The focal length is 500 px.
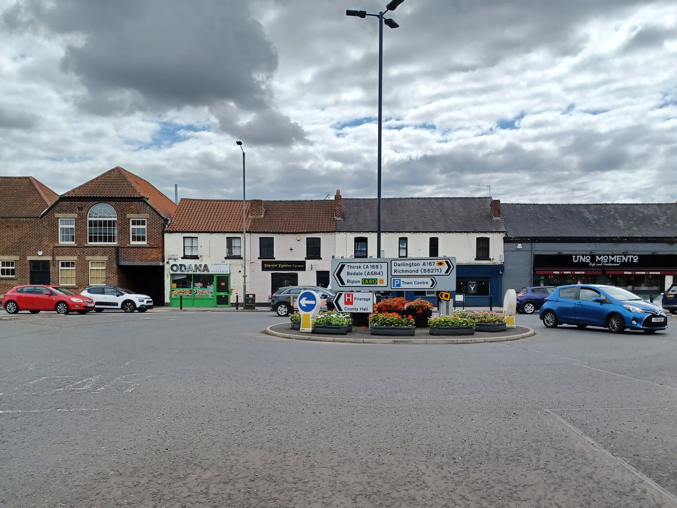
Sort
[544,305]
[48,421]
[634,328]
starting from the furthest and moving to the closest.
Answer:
[544,305]
[634,328]
[48,421]

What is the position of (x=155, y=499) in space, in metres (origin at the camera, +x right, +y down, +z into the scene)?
(-1.44, 1.93, 3.93)

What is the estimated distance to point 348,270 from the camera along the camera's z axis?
16.5 meters

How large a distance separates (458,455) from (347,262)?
11944mm

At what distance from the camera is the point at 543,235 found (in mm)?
38278

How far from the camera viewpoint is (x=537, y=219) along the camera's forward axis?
130 feet

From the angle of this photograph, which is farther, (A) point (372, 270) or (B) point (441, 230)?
(B) point (441, 230)

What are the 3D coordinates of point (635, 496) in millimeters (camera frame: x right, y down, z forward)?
(2340, 1909, 3940)

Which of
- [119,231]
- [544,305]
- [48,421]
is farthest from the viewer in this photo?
[119,231]

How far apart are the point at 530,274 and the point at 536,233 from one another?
3249 mm

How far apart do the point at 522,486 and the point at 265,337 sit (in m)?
11.5

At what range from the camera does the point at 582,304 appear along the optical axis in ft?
53.9

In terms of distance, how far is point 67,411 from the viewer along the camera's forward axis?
646 cm

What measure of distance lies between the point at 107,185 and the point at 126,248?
506cm

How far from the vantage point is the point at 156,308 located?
3396cm

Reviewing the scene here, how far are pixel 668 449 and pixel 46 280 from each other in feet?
130

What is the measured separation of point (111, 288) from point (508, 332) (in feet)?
73.1

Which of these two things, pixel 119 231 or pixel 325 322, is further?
pixel 119 231

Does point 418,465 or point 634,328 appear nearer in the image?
point 418,465

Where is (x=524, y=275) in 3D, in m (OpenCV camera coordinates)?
(14.07, 1.64, 37.97)

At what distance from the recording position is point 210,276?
121 feet

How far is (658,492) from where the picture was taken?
158 inches

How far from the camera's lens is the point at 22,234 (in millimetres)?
36457
